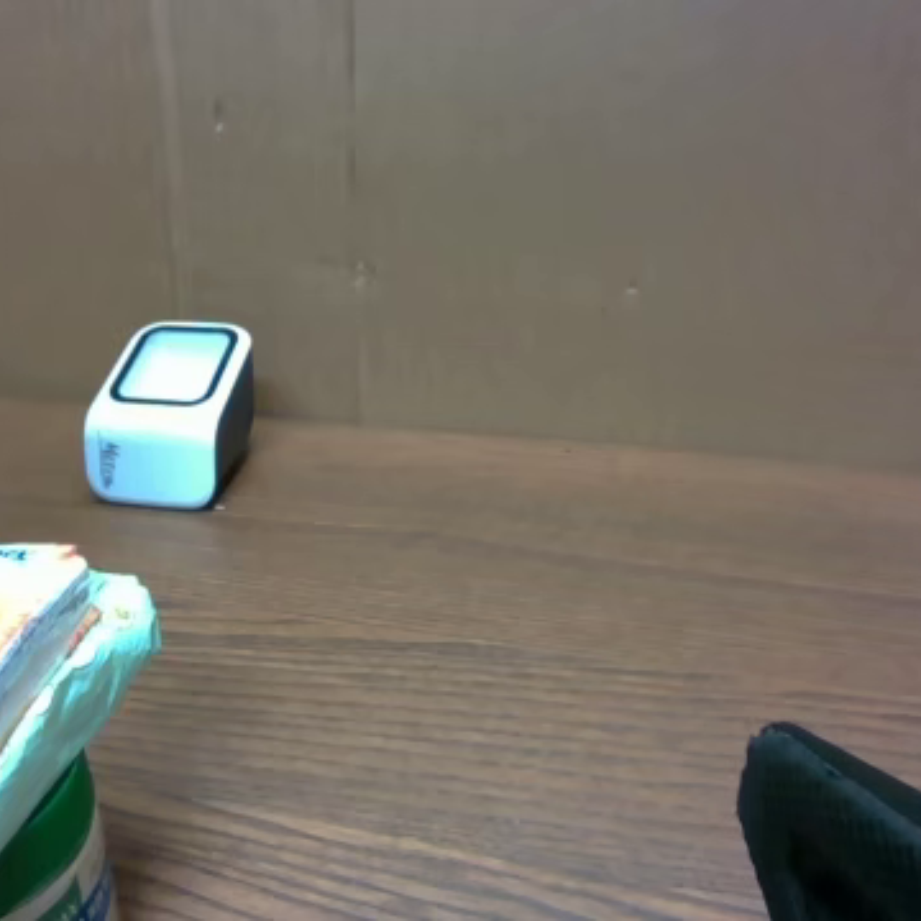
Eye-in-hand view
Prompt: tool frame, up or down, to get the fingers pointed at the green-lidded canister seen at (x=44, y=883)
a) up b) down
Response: b

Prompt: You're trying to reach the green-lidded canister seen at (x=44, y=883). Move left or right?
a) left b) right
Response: a

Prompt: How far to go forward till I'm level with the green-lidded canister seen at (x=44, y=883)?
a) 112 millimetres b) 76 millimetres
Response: b

